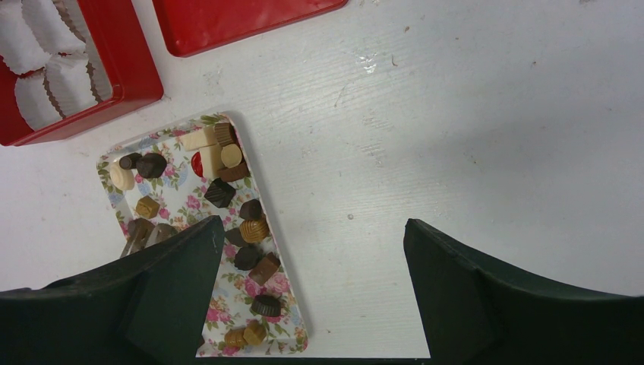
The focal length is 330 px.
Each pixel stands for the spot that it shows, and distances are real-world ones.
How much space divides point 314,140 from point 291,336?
0.25m

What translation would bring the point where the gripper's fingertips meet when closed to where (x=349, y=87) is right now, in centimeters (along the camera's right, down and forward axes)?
(3.2, -10.7, 16.2)

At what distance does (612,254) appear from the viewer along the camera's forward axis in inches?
11.07

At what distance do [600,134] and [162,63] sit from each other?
0.42 meters

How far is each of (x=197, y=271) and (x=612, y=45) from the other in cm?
32.4

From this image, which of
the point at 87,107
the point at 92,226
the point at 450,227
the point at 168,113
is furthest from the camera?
the point at 92,226

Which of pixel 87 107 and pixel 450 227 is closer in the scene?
pixel 450 227

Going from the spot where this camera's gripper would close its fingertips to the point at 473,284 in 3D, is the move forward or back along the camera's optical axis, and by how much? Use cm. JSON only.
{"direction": "back", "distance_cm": 6.6}

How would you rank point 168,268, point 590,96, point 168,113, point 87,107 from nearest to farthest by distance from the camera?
point 168,268, point 590,96, point 168,113, point 87,107

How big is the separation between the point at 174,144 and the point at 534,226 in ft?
1.26

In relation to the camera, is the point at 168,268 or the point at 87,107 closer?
the point at 168,268

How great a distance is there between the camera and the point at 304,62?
31.8 cm

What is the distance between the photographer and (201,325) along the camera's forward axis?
0.399 ft

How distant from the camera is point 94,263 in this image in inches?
19.16

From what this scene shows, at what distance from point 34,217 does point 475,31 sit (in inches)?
25.00

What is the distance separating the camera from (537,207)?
0.29 metres

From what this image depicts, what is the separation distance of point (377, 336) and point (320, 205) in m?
0.17

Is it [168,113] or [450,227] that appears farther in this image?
[168,113]

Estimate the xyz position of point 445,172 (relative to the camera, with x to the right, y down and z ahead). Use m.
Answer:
(0.117, -0.008, 0.306)

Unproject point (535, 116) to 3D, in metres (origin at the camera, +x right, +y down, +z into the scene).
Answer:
(0.180, -0.054, 0.272)

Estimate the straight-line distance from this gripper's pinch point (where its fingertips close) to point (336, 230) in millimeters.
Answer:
208

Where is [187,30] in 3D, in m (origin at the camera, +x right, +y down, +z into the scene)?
(-0.137, -0.158, 0.342)

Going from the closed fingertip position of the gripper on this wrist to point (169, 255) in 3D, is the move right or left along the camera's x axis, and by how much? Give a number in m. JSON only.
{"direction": "left", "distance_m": 0.041}

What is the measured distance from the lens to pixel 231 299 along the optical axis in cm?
41.9

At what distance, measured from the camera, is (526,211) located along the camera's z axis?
293 millimetres

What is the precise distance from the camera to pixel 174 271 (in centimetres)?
9.8

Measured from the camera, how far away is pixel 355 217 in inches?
13.53
